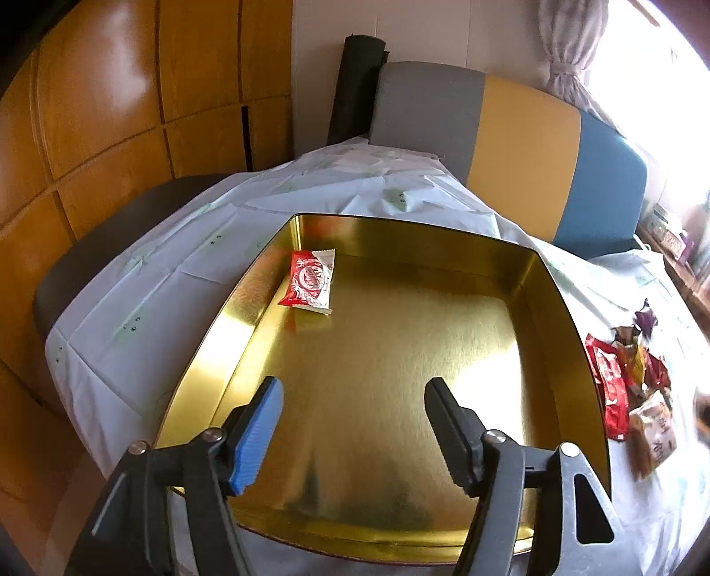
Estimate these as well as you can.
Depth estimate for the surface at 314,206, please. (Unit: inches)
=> About 15.8 inches.
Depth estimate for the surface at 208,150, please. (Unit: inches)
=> About 30.1 inches.
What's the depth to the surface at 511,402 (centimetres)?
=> About 18.6 centimetres.
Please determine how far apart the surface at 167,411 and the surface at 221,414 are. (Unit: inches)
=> About 2.2 inches.
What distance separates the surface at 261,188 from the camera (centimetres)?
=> About 46.3 centimetres.
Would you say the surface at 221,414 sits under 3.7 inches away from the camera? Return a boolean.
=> False
